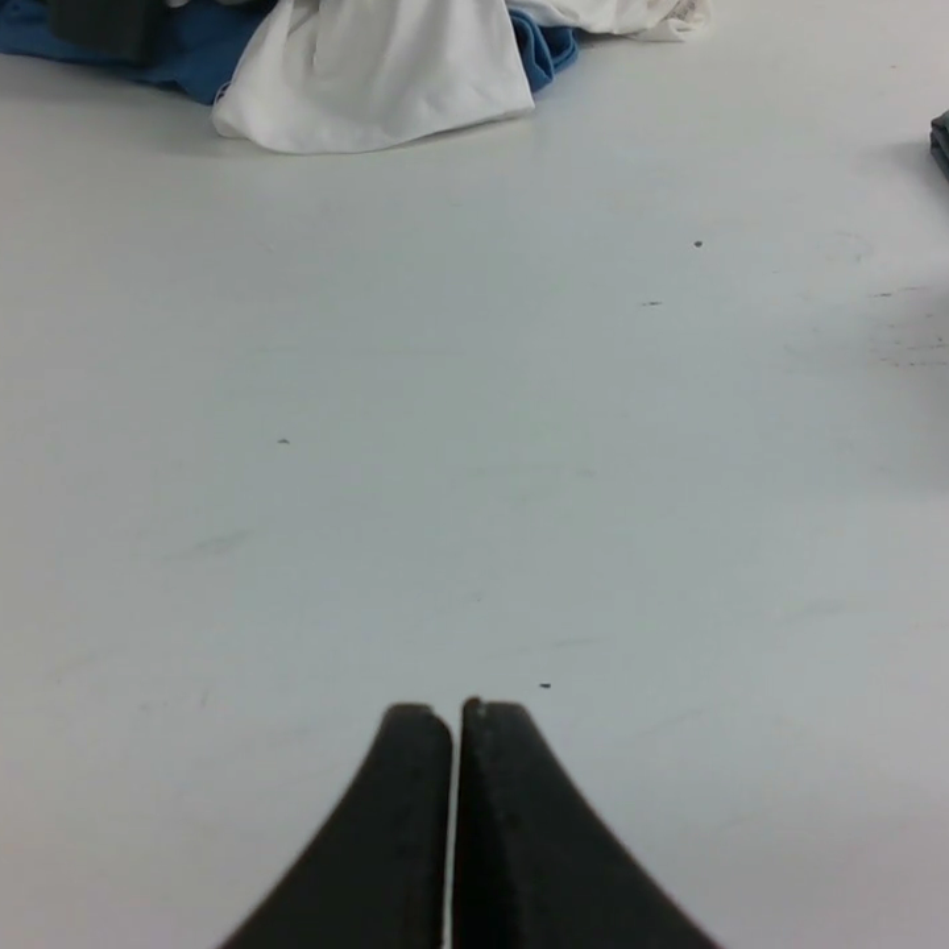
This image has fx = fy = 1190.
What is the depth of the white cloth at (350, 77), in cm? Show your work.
Physical size ~ 13.3 cm
Edges: (233, 77), (525, 77)
Size in the image = 525 - 233 = 292 px
Depth = focal length * physical size / size in the image = 1190 * 13.3 / 292 = 54.2 cm
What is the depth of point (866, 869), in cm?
24.8
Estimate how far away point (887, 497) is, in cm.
33.7
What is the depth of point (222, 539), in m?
0.338
